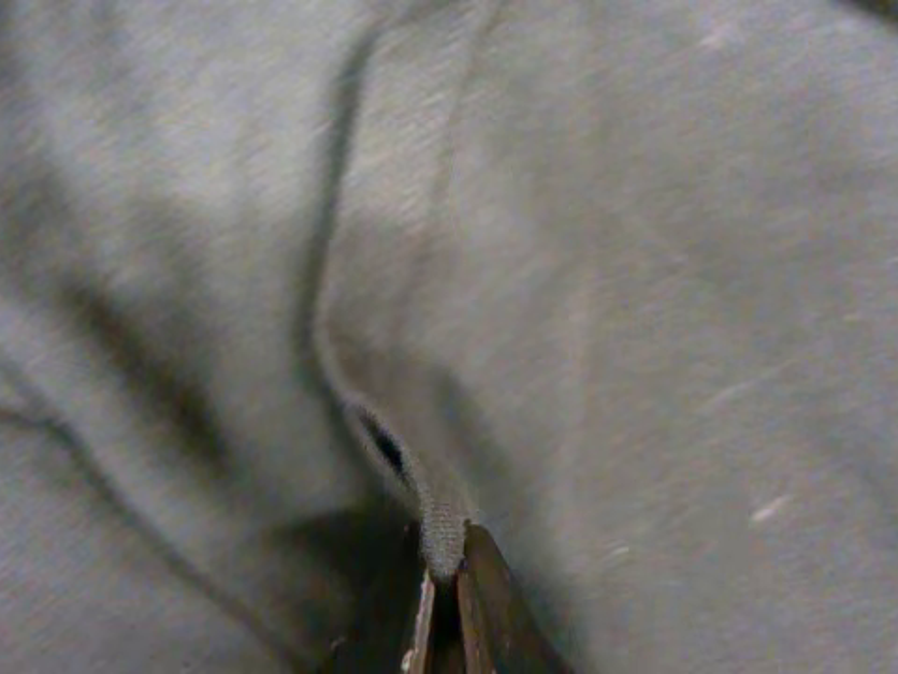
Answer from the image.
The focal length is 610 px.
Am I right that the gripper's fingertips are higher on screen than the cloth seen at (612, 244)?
no
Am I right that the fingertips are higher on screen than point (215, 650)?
yes
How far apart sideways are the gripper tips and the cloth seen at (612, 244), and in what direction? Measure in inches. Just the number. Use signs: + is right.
+1.3
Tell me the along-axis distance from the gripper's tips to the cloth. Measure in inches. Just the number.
1.9
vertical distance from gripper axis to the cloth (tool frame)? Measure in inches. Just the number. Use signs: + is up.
+1.4
